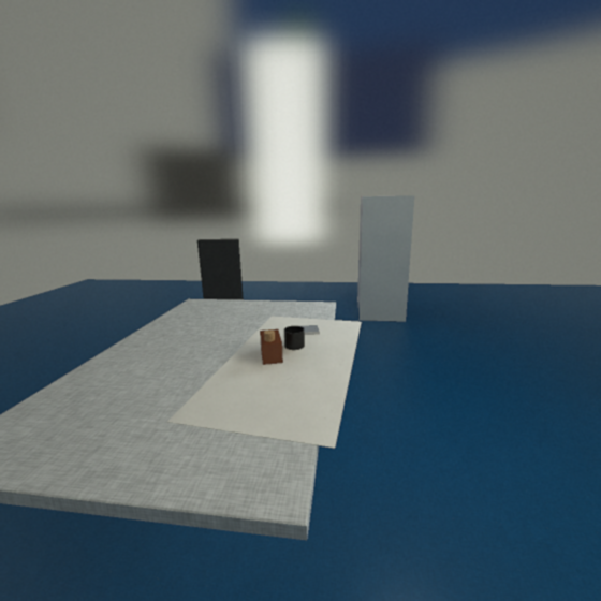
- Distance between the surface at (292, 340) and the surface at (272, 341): 4in
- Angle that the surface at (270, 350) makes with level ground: 90 deg
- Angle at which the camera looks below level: 17 deg
